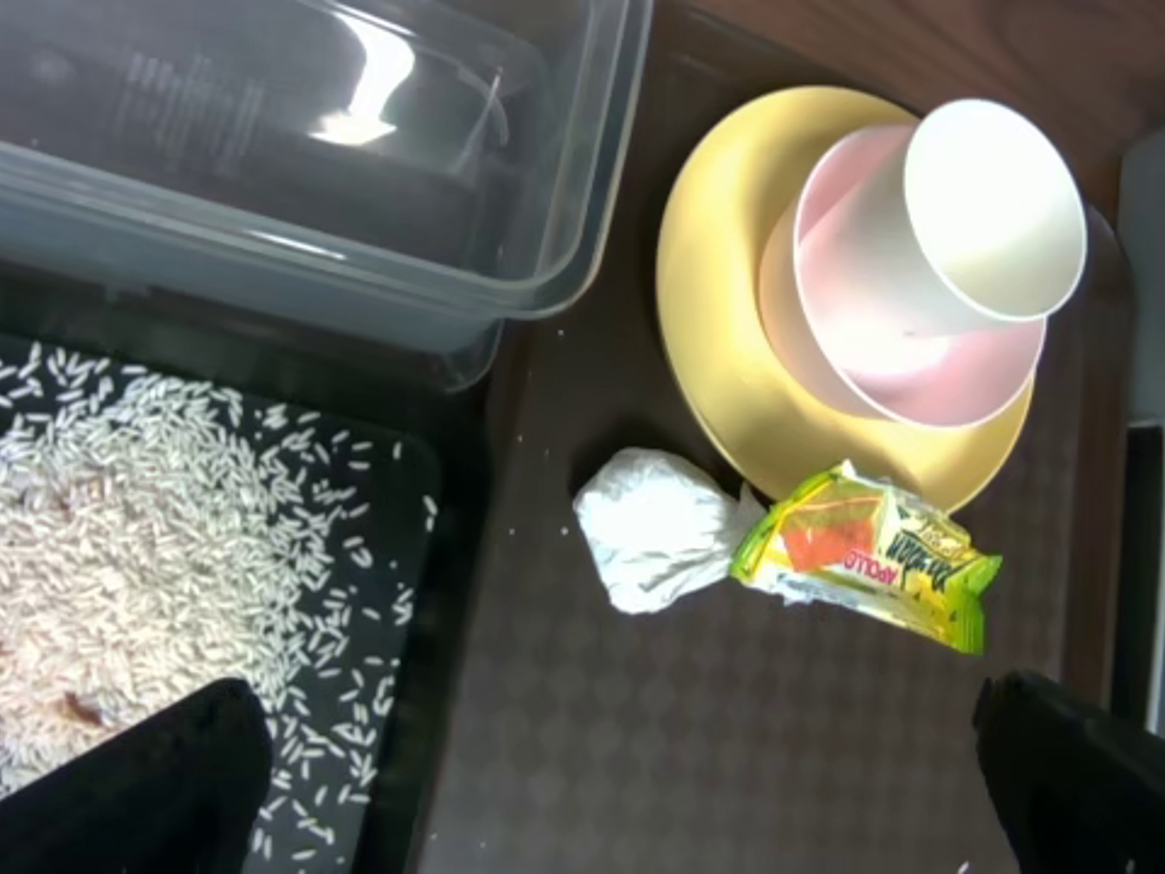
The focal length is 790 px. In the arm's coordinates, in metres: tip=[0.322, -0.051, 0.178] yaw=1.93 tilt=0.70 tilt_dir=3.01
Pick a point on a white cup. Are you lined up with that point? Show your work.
White cup: pixel (942, 251)
Going straight down, the gripper lands at: (411, 614)
Offset right in the picture ≈ 0.158 m
Offset up in the picture ≈ 0.123 m
Picture right, in the arm's axes = (cos(yaw), sin(yaw)) = (cos(1.93), sin(1.93)) = (-0.352, 0.936)
Picture up, in the arm's axes = (-sin(yaw), cos(yaw)) = (-0.936, -0.352)
Move = offset right × picture right + offset up × picture up = 0.158 × (-0.352, 0.936) + 0.123 × (-0.936, -0.352) = (-0.171, 0.105) m
Target = tip + move = (0.322, -0.051) + (-0.171, 0.105) = (0.151, 0.054) m
Distance to move = √((-0.171)² + 0.105²) = 0.201 m
Lined up (within 0.02 m)? 0.201 ≥ 0.02, so no
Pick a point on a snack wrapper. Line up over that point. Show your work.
Snack wrapper: pixel (857, 547)
Going straight down, the gripper lands at: (411, 614)
Offset right in the picture ≈ 0.156 m
Offset up in the picture ≈ 0.025 m
Picture right, in the arm's axes = (cos(yaw), sin(yaw)) = (cos(1.93), sin(1.93)) = (-0.352, 0.936)
Picture up, in the arm's axes = (-sin(yaw), cos(yaw)) = (-0.936, -0.352)
Move = offset right × picture right + offset up × picture up = 0.156 × (-0.352, 0.936) + 0.025 × (-0.936, -0.352) = (-0.078, 0.137) m
Target = tip + move = (0.322, -0.051) + (-0.078, 0.137) = (0.244, 0.086) m
Distance to move = √((-0.078)² + 0.137²) = 0.158 m
Lined up before moving (within 0.02 m)? 0.158 ≥ 0.02, so no
